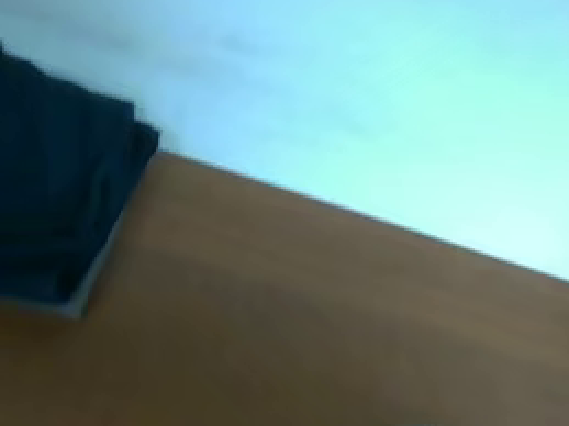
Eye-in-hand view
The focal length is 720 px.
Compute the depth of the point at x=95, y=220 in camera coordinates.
Maybe 27.9in.
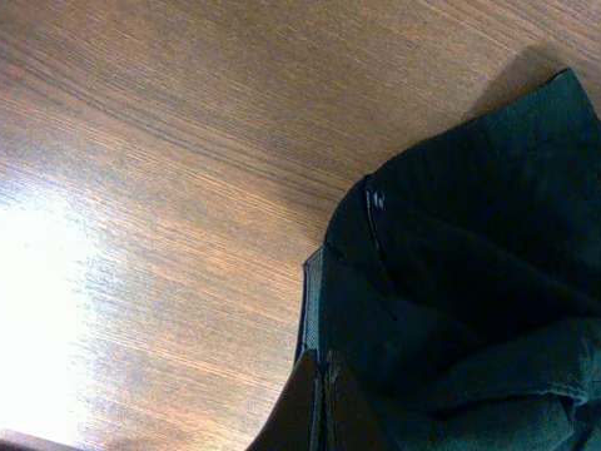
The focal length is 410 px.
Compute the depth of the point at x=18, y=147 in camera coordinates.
Maybe 12.6in.
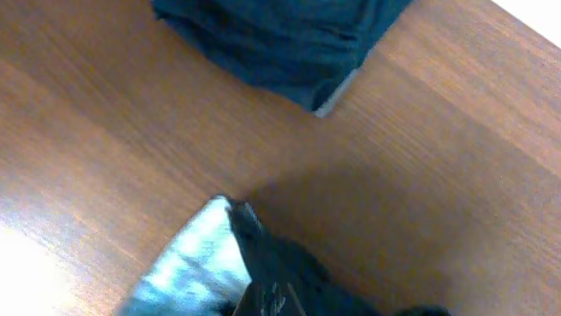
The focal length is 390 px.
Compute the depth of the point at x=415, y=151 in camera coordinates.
Maybe 19.0in.
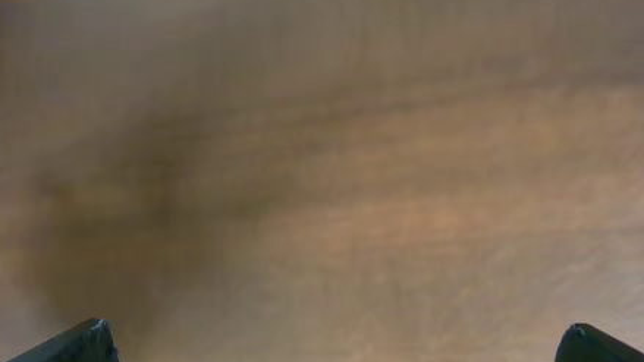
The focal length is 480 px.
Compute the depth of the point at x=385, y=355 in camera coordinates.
Maybe 12.9in.
